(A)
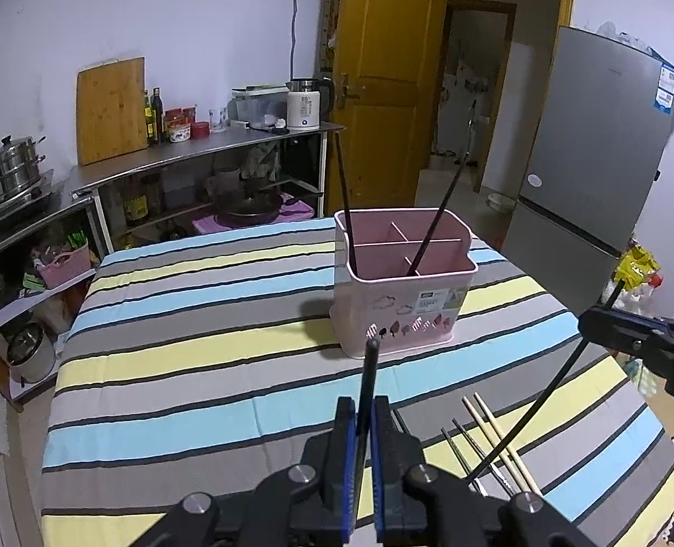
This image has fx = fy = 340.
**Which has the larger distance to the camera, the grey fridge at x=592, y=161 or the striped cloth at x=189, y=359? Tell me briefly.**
The farther one is the grey fridge.

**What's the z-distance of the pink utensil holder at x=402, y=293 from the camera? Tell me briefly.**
34.1 cm, roughly.

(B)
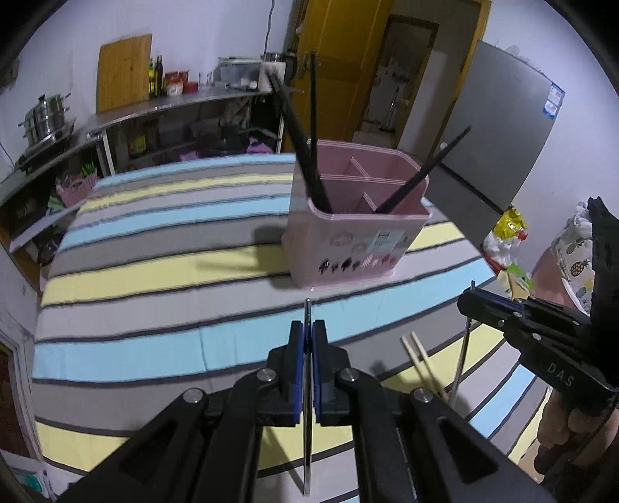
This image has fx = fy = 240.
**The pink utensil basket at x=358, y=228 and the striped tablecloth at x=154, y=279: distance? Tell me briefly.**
roughly 23.4 cm

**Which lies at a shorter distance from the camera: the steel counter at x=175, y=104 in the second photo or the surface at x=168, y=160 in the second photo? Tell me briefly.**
Should be the steel counter at x=175, y=104 in the second photo.

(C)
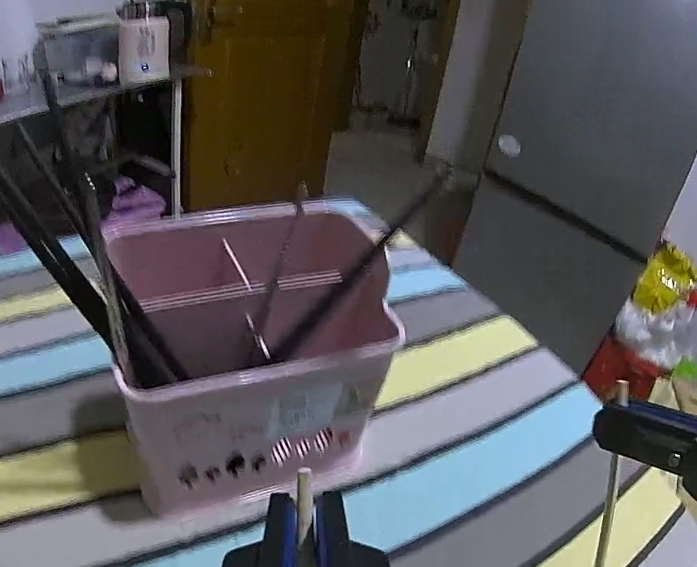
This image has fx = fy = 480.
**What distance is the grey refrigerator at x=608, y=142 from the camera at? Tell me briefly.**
The camera is 99.4 cm from the grey refrigerator at x=608, y=142.

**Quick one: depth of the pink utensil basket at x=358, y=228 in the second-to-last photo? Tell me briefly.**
Roughly 21.7 cm from the viewpoint.

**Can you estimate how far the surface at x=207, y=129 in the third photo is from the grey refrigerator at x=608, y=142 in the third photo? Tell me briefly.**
They're about 122.8 cm apart.

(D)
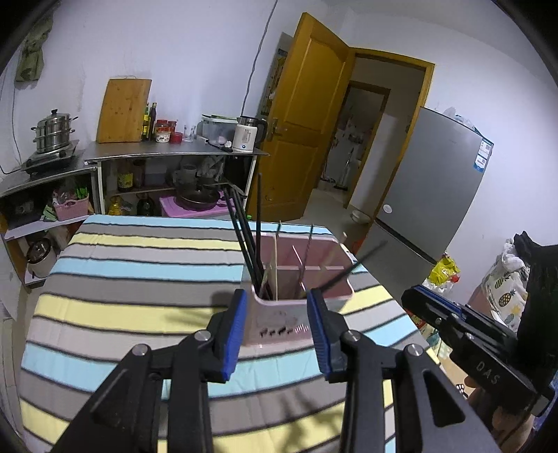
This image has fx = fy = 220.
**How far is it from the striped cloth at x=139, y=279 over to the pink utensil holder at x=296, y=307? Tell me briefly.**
Around 27.2 cm.

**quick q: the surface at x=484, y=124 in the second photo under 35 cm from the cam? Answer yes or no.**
No.

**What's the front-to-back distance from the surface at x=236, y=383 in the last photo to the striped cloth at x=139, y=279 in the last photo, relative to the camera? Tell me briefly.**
Roughly 8.5 cm farther from the camera.

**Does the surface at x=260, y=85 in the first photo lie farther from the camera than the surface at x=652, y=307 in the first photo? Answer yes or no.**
Yes.

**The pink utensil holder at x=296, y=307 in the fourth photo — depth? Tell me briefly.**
25.4 cm from the camera.

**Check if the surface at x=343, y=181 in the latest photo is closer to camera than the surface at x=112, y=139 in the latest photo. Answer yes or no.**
No.

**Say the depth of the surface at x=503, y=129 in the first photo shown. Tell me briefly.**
Close to 265.4 cm.

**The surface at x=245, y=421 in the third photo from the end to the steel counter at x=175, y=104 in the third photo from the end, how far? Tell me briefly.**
approx 116.5 cm

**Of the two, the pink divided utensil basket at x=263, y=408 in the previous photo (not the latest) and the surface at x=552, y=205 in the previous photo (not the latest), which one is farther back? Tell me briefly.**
The surface at x=552, y=205 in the previous photo (not the latest) is farther.

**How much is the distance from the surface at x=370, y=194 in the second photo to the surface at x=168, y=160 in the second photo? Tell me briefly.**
Estimated: 145.8 cm.

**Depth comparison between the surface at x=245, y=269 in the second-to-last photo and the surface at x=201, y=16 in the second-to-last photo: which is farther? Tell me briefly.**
It's the surface at x=201, y=16 in the second-to-last photo.

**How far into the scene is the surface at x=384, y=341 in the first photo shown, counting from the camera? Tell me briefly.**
37.9 cm.

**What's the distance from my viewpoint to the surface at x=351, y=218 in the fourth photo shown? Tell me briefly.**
That's 284.6 cm.

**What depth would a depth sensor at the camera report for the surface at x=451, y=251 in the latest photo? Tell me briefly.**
Close to 125.3 cm.

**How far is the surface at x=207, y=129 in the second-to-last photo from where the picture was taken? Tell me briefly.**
I'd estimate 155.7 cm.

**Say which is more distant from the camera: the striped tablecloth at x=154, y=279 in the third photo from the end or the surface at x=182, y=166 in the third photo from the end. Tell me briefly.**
That's the surface at x=182, y=166 in the third photo from the end.

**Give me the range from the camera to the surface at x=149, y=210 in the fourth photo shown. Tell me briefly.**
The camera is 136.9 cm from the surface at x=149, y=210 in the fourth photo shown.

